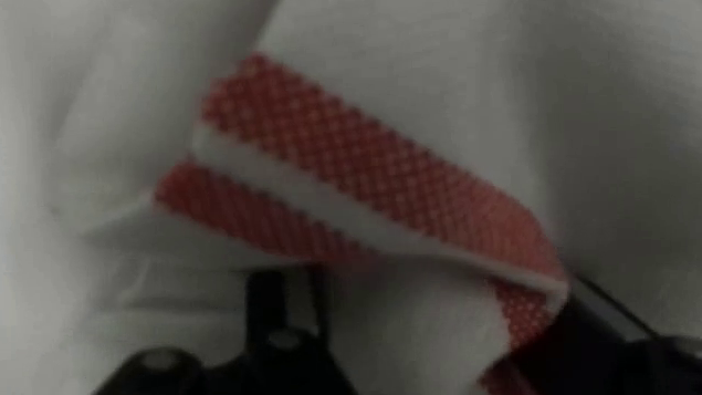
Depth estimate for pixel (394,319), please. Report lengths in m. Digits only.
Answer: 0.147
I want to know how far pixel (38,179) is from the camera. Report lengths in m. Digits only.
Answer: 0.165
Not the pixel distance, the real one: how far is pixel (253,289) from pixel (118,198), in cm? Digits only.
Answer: 3.2
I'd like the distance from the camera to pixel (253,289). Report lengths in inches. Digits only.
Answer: 5.8
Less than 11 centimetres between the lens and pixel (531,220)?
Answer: no
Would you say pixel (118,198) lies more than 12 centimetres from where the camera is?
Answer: yes
